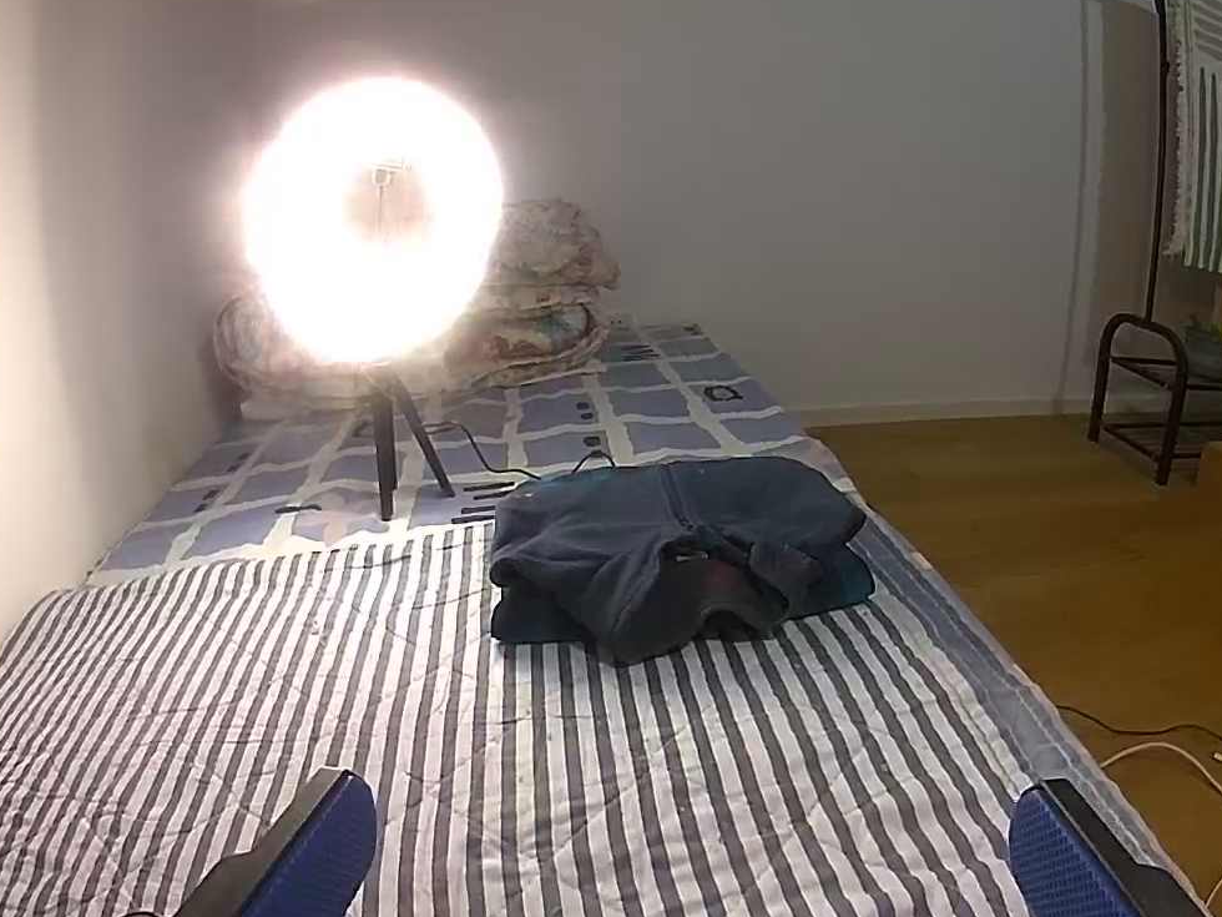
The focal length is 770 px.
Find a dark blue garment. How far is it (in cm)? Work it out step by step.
Pixel: (642, 553)
Edge pixels: (490, 577), (847, 543)
Span in pixels = √((847 − 490)² + (577 − 543)²) = 359 px
True span ≈ 31.7 cm
Depth = focal length × true span / span in pixels = 770 × 31.7 / 359 = 68.0 cm
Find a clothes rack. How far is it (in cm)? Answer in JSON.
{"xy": [1169, 441], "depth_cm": 190.8}
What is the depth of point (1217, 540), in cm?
163.5
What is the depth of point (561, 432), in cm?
129.0
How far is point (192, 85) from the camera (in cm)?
110.4
